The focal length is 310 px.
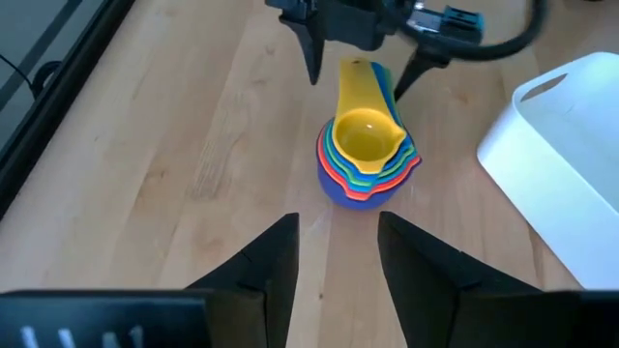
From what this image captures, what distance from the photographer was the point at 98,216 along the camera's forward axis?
292 mm

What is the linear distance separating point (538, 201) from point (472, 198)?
54 mm

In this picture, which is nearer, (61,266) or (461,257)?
(461,257)

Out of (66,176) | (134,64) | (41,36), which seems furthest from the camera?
(41,36)

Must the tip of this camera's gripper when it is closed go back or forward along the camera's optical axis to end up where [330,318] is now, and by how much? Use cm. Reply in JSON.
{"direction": "forward", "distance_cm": 14.8}

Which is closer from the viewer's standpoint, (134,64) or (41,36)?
(134,64)

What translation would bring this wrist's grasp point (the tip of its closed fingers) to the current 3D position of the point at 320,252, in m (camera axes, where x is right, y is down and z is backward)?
(-0.003, 0.049, -0.172)

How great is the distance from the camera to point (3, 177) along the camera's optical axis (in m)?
0.291

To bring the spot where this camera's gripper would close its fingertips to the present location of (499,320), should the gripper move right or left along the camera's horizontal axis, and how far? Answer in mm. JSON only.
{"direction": "right", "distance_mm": 19}

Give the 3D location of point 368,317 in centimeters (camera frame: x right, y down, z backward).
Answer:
(4.7, 11.6, -25.8)

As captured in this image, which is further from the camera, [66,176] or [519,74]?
[519,74]

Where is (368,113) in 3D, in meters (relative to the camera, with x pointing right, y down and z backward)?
(0.046, -0.052, -0.255)

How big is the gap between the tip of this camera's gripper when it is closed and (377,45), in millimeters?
166

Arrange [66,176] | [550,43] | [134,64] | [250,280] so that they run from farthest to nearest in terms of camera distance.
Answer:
[550,43], [134,64], [66,176], [250,280]

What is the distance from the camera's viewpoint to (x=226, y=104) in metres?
0.353

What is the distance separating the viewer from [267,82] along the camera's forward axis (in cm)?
36.9

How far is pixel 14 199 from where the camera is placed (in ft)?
0.972

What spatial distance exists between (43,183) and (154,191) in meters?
0.111

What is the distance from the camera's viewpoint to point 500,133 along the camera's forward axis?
278 millimetres

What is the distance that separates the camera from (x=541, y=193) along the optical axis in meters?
0.265

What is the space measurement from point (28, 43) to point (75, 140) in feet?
6.365

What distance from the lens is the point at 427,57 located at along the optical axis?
0.252m

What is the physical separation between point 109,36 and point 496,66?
1.601 feet

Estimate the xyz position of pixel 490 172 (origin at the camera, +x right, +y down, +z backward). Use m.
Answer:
(0.179, -0.005, -0.312)

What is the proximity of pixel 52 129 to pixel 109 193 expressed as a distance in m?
0.107

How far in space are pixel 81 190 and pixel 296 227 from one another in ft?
0.994

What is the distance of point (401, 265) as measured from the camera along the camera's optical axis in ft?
0.281
